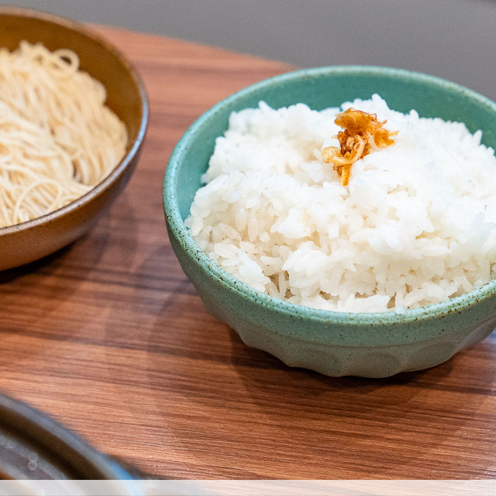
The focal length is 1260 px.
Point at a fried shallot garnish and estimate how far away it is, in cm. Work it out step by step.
Location: (356, 140)
Endpoints: (333, 170), (376, 116)
Span in the image = sqrt((376 - 333)**2 + (170 - 116)**2) = 69 px
Physical span ~ 2.1 cm
Depth = focal length * physical span / span in the image = 1260 * 2.1 / 69 = 38.3 cm
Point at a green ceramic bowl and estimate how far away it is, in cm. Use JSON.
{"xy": [357, 329], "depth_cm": 34.5}
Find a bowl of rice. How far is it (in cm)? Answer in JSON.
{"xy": [360, 217], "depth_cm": 36.5}
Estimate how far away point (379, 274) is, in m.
0.359
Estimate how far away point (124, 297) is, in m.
0.425
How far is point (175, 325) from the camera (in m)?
0.414
